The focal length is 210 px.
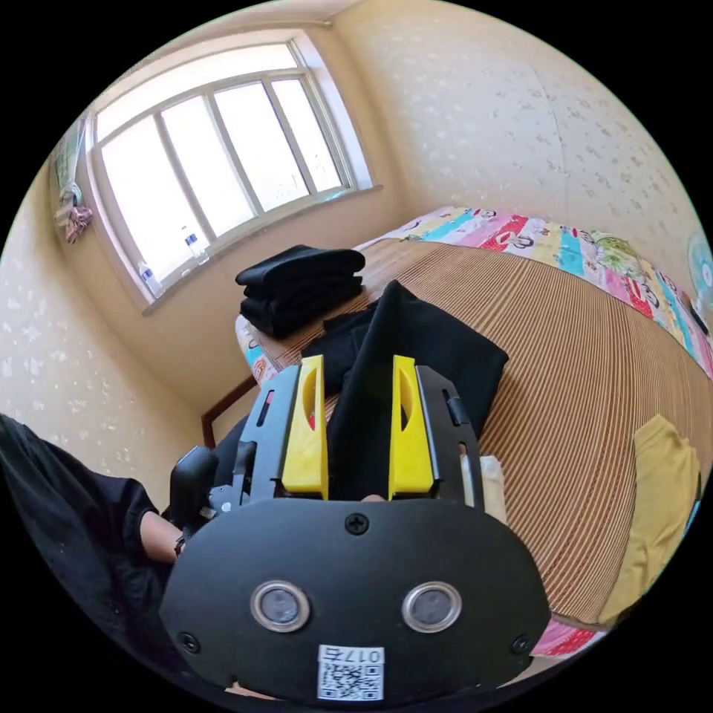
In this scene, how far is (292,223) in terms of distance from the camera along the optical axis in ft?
3.975

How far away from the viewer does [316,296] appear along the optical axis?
578 millimetres

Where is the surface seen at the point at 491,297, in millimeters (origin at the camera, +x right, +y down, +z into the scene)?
(366, -181, 486)

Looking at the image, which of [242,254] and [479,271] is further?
[242,254]

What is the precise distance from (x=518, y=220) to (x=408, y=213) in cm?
105.2

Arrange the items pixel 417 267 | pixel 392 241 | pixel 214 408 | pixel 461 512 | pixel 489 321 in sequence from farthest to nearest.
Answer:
pixel 214 408 → pixel 392 241 → pixel 417 267 → pixel 489 321 → pixel 461 512

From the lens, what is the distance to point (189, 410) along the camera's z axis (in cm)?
132.1

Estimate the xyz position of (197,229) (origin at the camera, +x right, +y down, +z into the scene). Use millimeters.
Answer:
(-1077, -897, 975)

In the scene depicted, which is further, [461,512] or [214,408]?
[214,408]

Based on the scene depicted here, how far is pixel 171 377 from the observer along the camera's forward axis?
1160 millimetres

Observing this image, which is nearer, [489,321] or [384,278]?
[489,321]

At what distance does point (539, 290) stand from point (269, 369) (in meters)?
0.817

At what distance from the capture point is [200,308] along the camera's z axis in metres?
1.122

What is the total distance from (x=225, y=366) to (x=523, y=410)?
170.6 cm

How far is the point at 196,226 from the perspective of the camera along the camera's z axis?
95.7 centimetres

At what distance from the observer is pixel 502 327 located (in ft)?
1.337

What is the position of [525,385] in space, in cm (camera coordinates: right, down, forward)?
(30.3, 3.9, 30.4)

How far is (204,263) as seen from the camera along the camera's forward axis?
1017 millimetres

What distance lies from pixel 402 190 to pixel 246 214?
4.448 feet

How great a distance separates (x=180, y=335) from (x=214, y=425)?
2.627 feet

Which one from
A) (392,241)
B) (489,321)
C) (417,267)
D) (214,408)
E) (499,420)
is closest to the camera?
(499,420)

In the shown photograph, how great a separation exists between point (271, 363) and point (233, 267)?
1.032 metres

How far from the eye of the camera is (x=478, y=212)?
108.9cm
